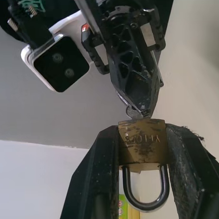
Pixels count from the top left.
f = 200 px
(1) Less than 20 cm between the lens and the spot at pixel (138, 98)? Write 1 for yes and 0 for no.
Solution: 1
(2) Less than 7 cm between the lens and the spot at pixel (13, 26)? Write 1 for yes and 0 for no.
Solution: 0
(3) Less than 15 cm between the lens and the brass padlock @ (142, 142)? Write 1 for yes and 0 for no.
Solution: 1
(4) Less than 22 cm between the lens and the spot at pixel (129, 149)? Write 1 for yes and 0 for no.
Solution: 1
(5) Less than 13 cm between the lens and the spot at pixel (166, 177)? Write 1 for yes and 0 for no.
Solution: 1
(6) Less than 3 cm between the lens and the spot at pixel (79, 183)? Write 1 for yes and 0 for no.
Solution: 0
